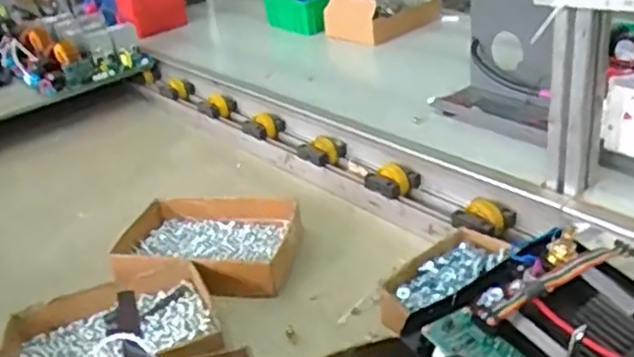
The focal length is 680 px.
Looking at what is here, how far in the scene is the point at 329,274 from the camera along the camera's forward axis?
0.79 metres

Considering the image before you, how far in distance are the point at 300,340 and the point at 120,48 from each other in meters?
0.82

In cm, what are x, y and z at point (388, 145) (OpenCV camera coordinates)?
(10.0, -4.6, 95.3)

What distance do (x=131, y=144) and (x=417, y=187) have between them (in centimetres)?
68.5

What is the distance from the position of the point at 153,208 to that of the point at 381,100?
67.4cm

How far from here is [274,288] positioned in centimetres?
76.8

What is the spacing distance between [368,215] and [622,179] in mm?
304

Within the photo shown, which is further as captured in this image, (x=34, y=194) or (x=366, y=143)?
(x=34, y=194)

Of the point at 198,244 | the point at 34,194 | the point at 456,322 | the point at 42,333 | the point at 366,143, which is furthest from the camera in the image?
the point at 34,194

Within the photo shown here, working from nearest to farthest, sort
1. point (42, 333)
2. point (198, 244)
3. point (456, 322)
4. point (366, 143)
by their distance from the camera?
point (456, 322), point (42, 333), point (198, 244), point (366, 143)

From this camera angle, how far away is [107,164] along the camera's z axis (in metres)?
1.32

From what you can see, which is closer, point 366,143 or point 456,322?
point 456,322

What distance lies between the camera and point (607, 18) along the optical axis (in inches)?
25.35

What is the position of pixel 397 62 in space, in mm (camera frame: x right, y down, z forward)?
(166, -240, 1405)

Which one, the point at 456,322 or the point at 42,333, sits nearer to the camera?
the point at 456,322

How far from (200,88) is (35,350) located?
0.64 meters

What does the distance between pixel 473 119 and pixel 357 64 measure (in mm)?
495

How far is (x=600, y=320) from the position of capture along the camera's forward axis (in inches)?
22.22

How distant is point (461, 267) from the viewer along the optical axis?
2.378 feet

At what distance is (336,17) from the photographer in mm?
1331

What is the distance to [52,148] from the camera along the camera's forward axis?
1.27 meters

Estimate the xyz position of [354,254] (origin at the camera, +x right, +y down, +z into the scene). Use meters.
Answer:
(0.046, 0.092, 0.830)

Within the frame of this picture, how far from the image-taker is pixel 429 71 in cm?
143.0
